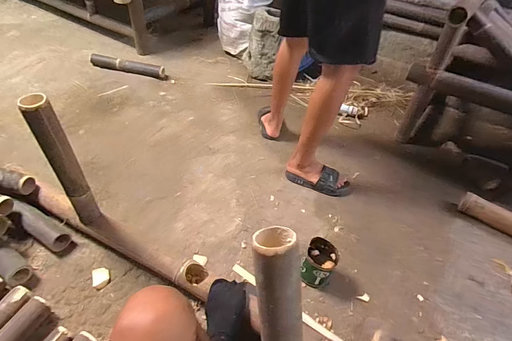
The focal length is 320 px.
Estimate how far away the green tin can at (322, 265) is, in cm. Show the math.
Edge pixels: (328, 241), (310, 287)
Real span ≈ 15.2 cm
Apparent span = √((328 − 310)² + (287 − 241)²) = 49 px
Depth = focal length × real span / apparent span = 320 × 15.2 / 49 = 99.3 cm
